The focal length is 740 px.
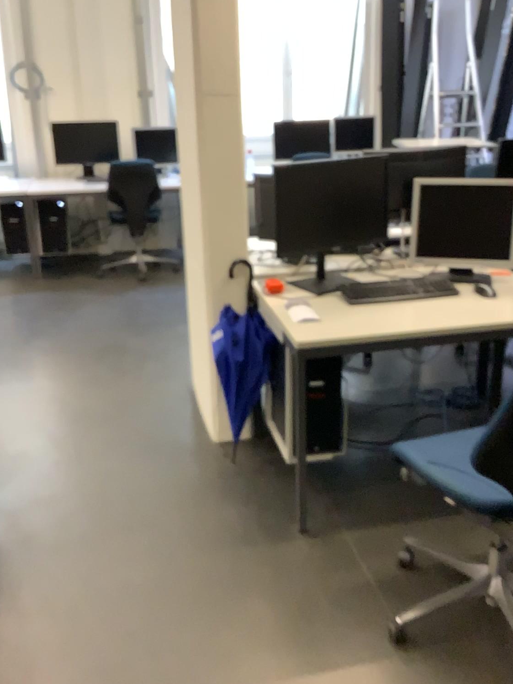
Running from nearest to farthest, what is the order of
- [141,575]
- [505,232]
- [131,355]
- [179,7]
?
[141,575], [179,7], [505,232], [131,355]

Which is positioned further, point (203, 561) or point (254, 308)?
point (254, 308)

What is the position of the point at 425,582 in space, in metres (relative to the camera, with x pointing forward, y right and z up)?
(2.36, 0.54, -0.77)

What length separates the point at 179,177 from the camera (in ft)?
9.87

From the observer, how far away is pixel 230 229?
119 inches

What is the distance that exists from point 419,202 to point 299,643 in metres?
1.80

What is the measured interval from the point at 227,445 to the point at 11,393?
1.30 metres

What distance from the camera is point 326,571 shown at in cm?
243

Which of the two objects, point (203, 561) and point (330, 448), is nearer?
point (203, 561)

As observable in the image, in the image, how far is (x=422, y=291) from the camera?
286cm

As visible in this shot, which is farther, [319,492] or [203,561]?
[319,492]

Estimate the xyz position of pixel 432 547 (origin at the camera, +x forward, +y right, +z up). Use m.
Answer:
(2.46, 0.59, -0.69)

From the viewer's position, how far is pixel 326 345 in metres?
2.47

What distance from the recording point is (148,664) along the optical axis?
2.08 meters

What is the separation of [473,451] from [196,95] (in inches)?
68.6

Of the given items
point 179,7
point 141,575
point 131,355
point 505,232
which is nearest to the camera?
point 141,575

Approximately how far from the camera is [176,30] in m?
2.81

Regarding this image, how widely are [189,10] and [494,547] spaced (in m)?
2.21

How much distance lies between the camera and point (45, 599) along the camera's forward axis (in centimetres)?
234

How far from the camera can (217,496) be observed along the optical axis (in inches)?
114

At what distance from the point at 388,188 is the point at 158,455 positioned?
5.08ft

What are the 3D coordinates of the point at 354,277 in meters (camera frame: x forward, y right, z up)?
(3.02, 0.40, 0.27)

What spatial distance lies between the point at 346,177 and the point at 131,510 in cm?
155
